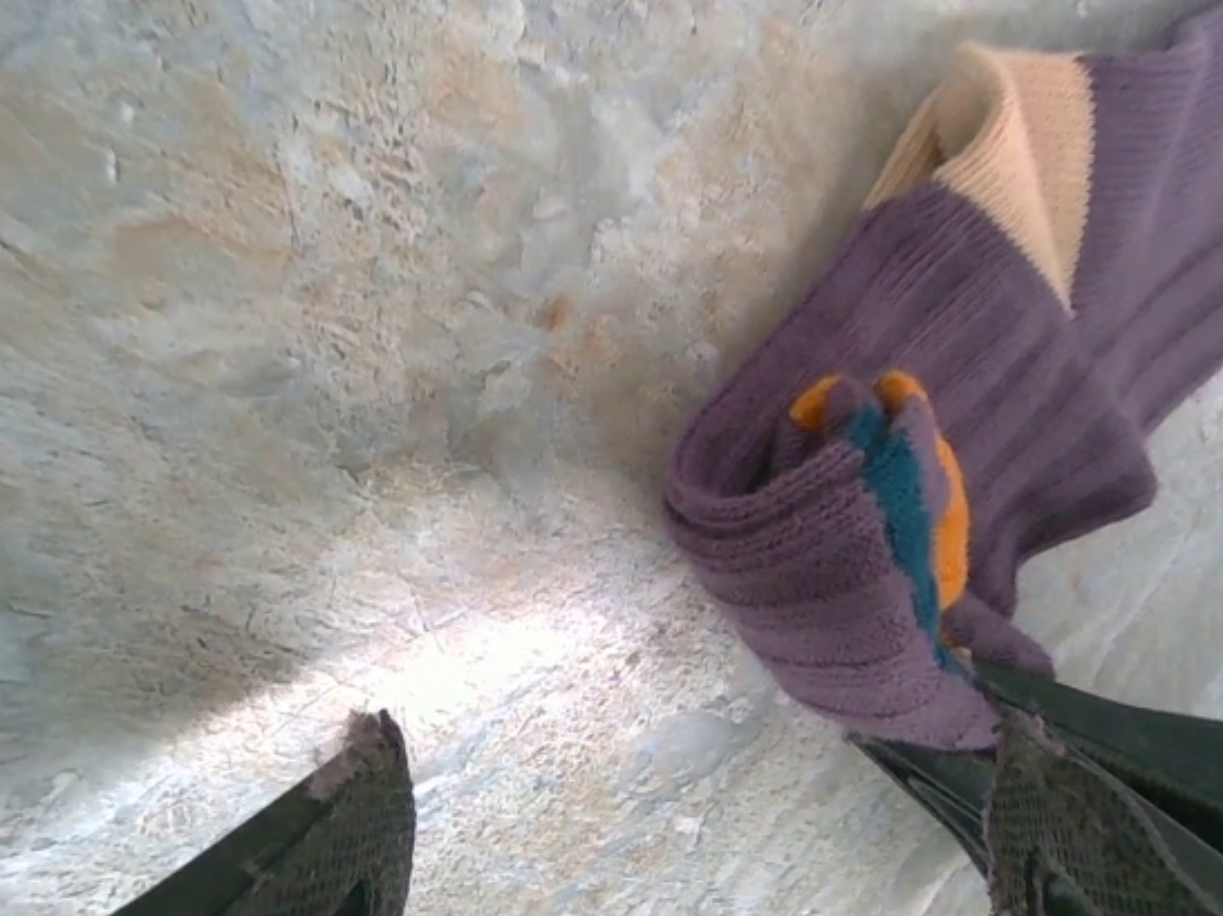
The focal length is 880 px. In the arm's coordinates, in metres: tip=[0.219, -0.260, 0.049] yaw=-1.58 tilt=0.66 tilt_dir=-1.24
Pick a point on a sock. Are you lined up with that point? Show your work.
Sock: at (1085, 222)
Where the gripper would land if lowered straight down: (530, 634)
Gap right in the image ≈ 0.109 m
Gap up in the image ≈ 0.058 m
Image right, in the arm's axes = (cos(yaw), sin(yaw)) = (cos(-1.58), sin(-1.58)) = (-0.009, -1.000)
Image up, in the arm's axes = (-sin(yaw), cos(yaw)) = (1.000, -0.009)
Move = gap right · image right + gap up · image up = 0.109 · (-0.009, -1.000) + 0.058 · (1.000, -0.009) = (0.057, -0.110) m
Goal = tip + move = (0.219, -0.260) + (0.057, -0.110) = (0.276, -0.370) m
Distance to move = √(0.057² + (-0.110)²) = 0.124 m
Lined up (within 0.02 m)? 0.124 ≥ 0.02, so no
